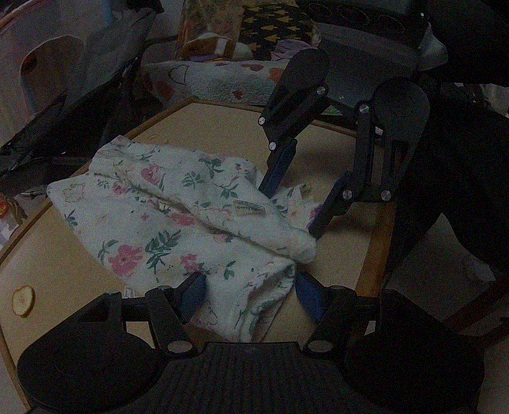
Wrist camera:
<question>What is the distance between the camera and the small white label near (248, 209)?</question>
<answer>~15.8 cm.</answer>
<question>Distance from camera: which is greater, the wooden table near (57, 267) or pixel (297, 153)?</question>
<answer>Pixel (297, 153).</answer>
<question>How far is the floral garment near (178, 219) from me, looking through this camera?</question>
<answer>~17.4 cm.</answer>
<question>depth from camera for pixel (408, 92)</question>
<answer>~11.3 cm.</answer>
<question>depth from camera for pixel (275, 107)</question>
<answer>~18.3 cm.</answer>
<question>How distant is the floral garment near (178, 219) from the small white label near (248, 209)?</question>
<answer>~5.6 cm.</answer>
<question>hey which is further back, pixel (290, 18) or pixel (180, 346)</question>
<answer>Pixel (290, 18).</answer>
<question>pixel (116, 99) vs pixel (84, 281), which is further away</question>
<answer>Pixel (116, 99).</answer>
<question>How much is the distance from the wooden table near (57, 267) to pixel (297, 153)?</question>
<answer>~28.7 cm.</answer>
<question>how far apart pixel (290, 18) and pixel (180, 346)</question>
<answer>~134.8 cm.</answer>
